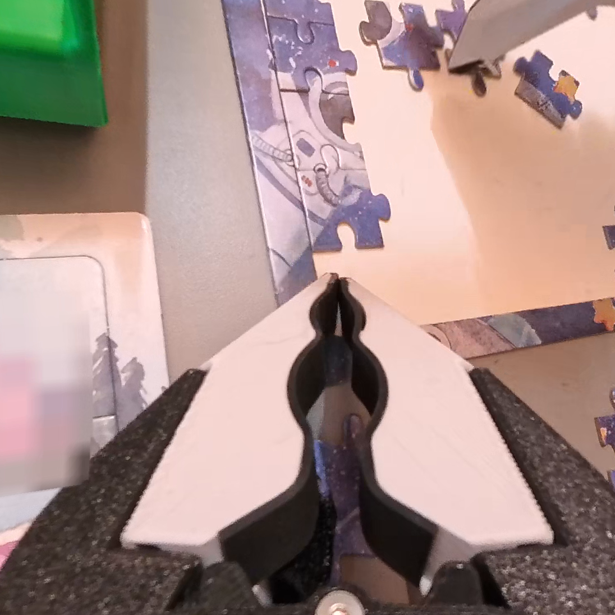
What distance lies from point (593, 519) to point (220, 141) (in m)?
0.150

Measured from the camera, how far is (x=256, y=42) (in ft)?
0.572

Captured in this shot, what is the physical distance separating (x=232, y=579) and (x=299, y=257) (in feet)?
0.364

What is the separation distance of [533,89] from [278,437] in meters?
0.207

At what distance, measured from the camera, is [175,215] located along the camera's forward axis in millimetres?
150

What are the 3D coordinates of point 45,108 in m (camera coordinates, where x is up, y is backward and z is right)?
(0.050, -0.123, -0.066)

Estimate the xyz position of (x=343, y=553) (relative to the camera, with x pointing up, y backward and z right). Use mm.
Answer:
(-74, -132, 11)

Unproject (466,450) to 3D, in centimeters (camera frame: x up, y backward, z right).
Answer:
(-2.5, -7.4, 2.7)

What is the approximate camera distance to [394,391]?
3.48 inches

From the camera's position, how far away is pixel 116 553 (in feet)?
0.207

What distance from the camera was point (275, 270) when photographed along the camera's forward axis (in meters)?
0.152

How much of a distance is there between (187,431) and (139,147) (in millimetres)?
107

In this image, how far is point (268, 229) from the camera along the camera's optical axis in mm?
156

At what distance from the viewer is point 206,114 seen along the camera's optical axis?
0.532ft

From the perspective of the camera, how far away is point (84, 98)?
119mm

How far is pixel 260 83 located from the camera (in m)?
0.170
